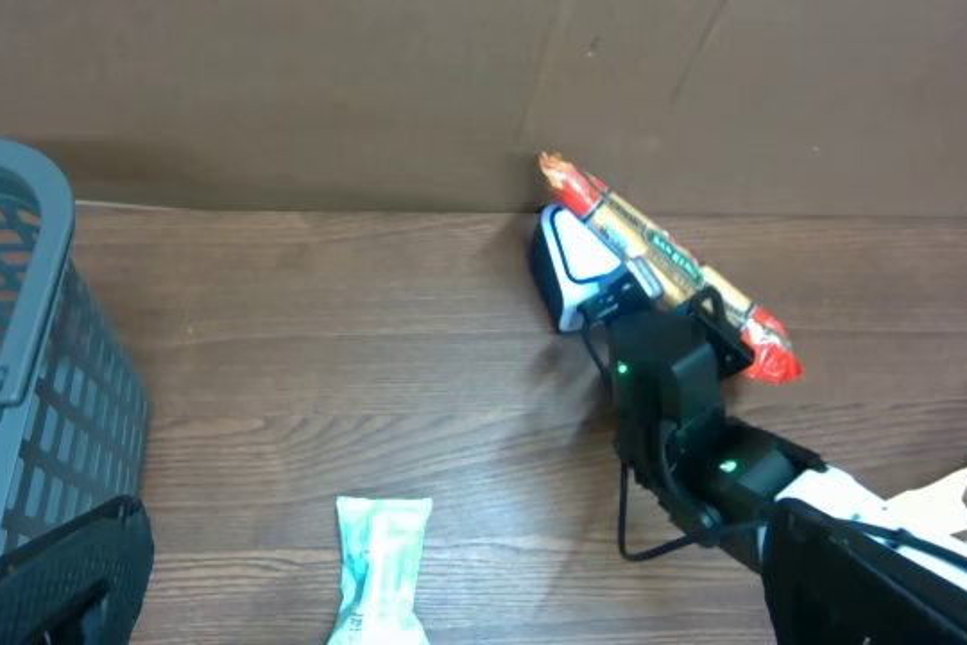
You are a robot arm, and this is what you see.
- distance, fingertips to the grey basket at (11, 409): 30.3 cm.
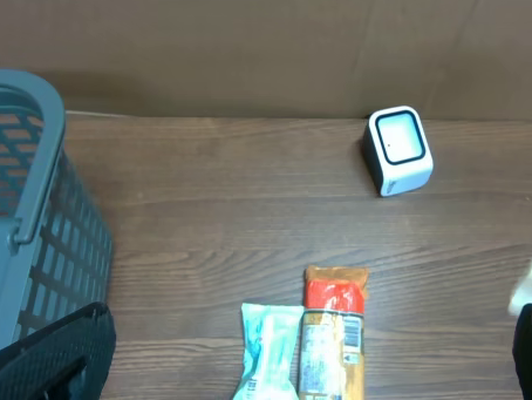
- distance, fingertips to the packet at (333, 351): 44.3 cm.
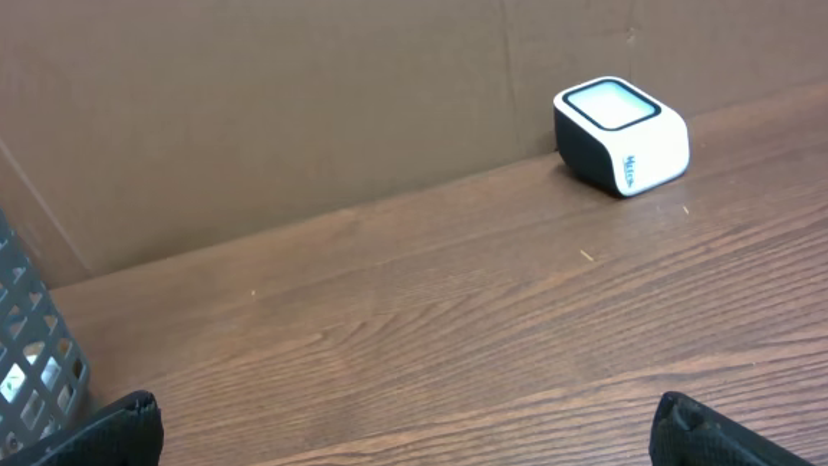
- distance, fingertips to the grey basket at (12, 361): 31.6 cm.
